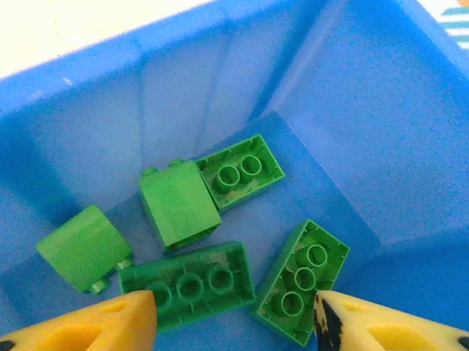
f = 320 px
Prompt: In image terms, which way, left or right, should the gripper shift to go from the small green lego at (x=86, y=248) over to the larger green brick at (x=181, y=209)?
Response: right

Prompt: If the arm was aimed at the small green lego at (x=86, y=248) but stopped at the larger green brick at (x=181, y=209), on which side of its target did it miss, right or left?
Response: right

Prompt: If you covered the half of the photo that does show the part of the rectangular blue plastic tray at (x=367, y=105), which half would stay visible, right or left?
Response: left

